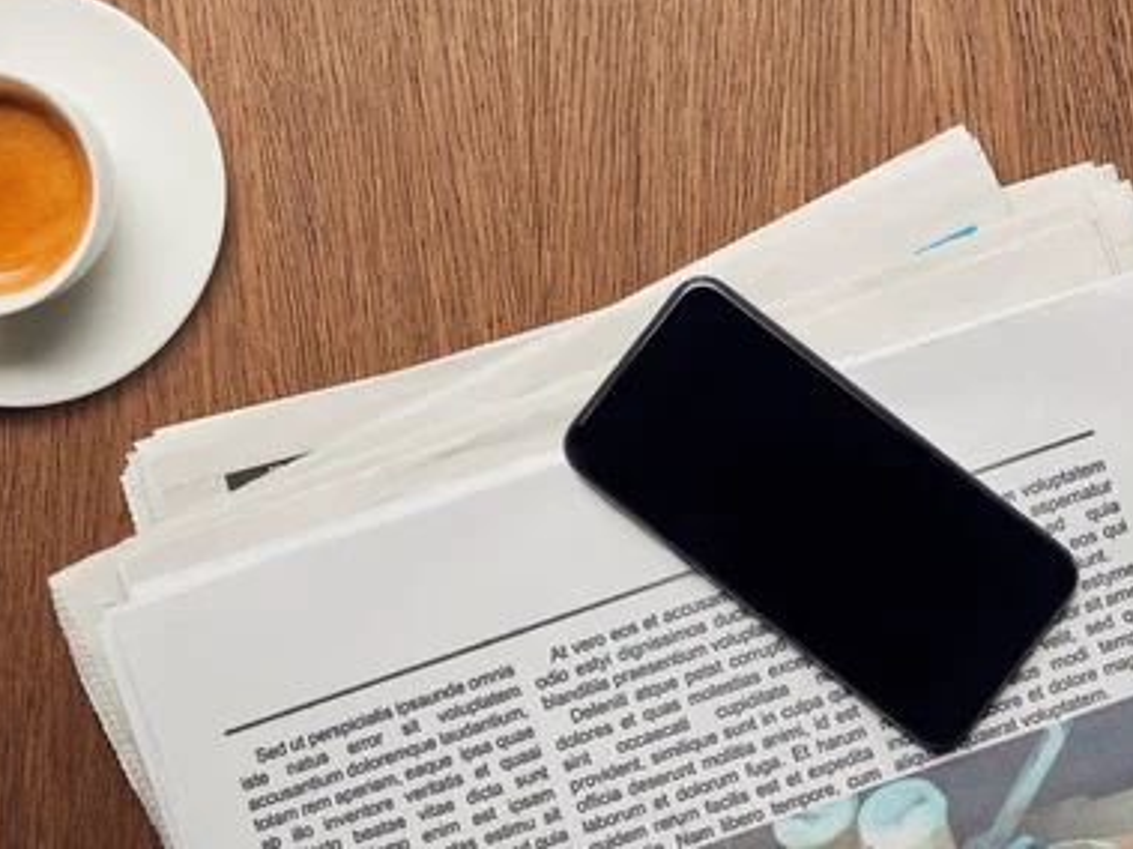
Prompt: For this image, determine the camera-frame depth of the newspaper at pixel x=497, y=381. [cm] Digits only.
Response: 74.6

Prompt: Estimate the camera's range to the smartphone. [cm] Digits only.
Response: 74.5

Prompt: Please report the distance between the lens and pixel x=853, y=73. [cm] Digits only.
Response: 75.8

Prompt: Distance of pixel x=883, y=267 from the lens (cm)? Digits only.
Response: 74.5

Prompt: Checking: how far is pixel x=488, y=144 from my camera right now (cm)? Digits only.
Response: 75.3

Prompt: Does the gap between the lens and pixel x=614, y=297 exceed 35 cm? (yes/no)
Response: yes

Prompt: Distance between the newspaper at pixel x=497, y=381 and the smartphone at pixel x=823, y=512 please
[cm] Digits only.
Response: 10.1

